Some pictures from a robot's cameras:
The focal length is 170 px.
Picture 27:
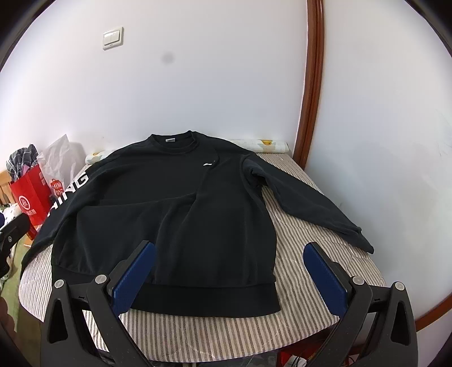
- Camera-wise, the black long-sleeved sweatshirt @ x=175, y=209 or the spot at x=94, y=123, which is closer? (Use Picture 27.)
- the black long-sleeved sweatshirt @ x=175, y=209
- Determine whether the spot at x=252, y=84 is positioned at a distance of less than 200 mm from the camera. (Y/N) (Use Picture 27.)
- N
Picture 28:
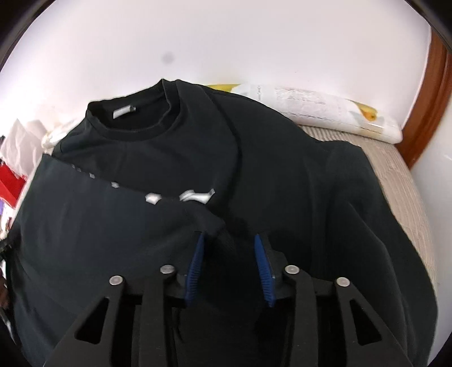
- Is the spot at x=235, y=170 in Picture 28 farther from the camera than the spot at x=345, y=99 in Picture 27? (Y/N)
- N
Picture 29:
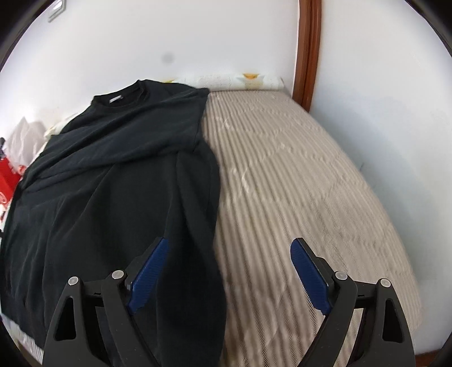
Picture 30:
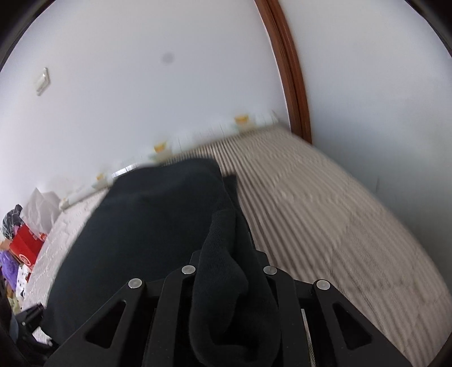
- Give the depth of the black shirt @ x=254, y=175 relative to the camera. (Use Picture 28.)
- 182 mm
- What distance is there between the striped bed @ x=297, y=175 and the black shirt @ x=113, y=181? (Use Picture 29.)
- 240 mm
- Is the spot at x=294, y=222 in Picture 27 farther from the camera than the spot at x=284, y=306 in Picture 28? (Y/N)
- Y
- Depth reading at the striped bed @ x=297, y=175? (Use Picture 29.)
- 216 mm
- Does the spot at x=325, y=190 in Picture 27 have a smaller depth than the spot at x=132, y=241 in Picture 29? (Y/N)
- N
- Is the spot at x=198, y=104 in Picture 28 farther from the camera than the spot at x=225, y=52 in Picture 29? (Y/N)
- N
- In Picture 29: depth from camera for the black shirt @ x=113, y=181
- 191 mm
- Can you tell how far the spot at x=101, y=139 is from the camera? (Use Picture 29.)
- 270 mm
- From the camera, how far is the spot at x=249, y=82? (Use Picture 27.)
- 569 mm
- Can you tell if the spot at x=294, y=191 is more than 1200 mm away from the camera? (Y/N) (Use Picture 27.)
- N
